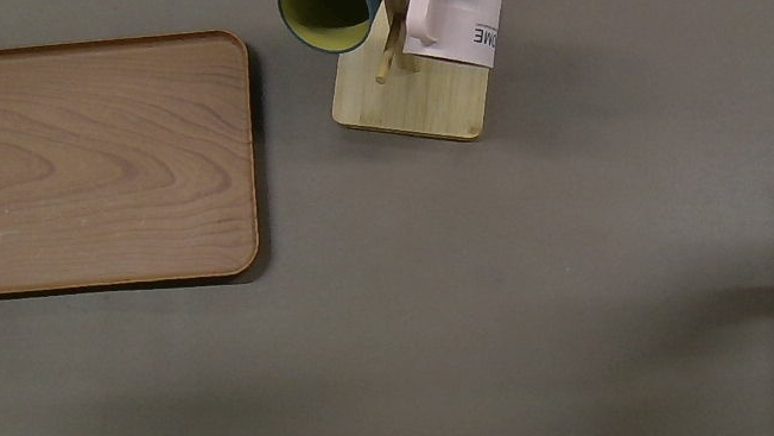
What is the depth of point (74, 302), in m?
0.845
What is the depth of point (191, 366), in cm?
84.9
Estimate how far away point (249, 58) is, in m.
0.874
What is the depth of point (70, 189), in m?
0.852
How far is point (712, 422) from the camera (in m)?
0.843
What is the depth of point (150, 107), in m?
0.865
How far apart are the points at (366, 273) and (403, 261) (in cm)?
4.1
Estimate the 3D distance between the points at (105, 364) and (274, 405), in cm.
18.1
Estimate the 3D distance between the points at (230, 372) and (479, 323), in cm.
26.5
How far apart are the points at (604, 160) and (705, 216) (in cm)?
12.3
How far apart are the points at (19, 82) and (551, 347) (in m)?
0.640
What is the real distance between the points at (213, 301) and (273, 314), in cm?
6.6
